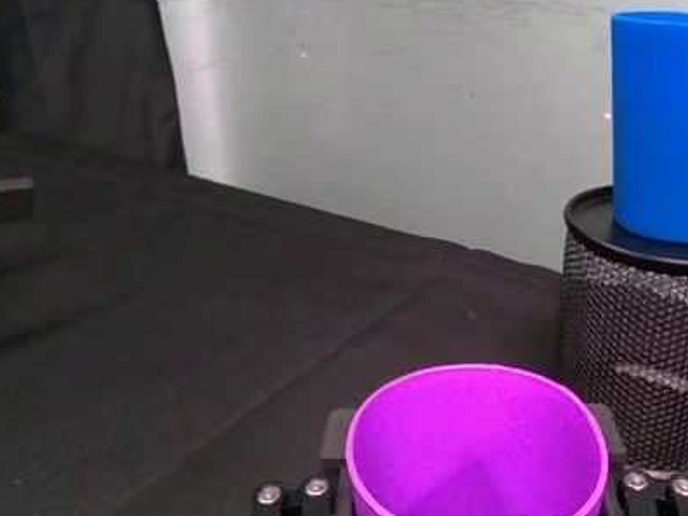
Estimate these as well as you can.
Input: how far away is the spot at pixel (470,161) from the camera in this shot
1: 281 cm 2: 148 cm 3: 41 cm 4: 77 cm
Output: 4
Input: how far away is the spot at pixel (156,445) from the camera in this shot
1: 30 cm 2: 60 cm
Output: 1
Input: how far away is the spot at pixel (300,35) from the camera in this shot
1: 86 cm 2: 139 cm
Output: 1
Input: how far away is the spot at pixel (482,303) from the camera in this shot
1: 40 cm 2: 70 cm 3: 13 cm 4: 23 cm
Output: 1
Input: how far away is the spot at pixel (104,0) from the camera in this shot
1: 146 cm 2: 252 cm 3: 49 cm 4: 85 cm
Output: 4
